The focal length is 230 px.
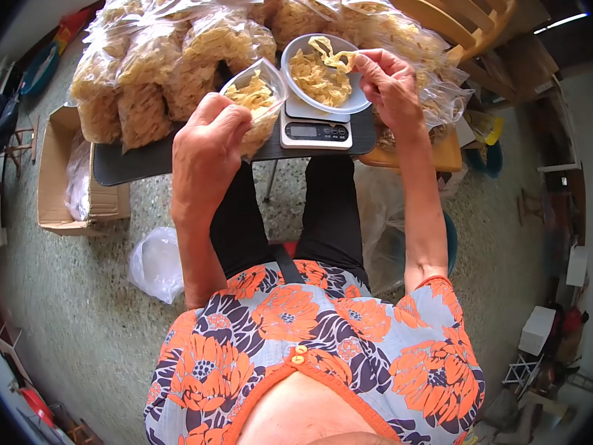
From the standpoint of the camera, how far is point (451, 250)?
0.979 metres

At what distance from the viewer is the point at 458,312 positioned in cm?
23.9

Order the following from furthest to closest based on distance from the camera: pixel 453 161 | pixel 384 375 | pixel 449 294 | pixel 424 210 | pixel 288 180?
pixel 288 180 → pixel 453 161 → pixel 424 210 → pixel 449 294 → pixel 384 375

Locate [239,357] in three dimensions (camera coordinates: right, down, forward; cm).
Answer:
(-6.3, 15.0, 21.5)

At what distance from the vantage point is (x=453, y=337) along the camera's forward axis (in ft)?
0.640

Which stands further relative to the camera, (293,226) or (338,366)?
(293,226)

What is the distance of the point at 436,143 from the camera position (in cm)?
54.5

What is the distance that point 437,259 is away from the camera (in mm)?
303

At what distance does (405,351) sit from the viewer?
0.694 feet

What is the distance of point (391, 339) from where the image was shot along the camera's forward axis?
239 millimetres

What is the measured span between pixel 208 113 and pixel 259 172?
0.716m

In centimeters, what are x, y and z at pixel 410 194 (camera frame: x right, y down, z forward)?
(17.0, -4.1, 30.9)

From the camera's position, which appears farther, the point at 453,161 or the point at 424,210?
the point at 453,161

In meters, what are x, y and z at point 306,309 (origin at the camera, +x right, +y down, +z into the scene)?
(0.013, 0.118, 0.292)

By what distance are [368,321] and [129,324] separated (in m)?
1.111

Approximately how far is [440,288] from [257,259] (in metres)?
0.337

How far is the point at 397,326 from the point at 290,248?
1.157ft

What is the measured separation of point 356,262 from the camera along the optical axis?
49.0 cm

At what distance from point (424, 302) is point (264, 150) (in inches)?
14.20

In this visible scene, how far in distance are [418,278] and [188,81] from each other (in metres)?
0.467

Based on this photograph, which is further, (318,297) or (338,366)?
(318,297)

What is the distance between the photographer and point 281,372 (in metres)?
0.182

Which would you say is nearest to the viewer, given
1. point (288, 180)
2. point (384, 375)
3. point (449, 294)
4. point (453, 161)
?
point (384, 375)
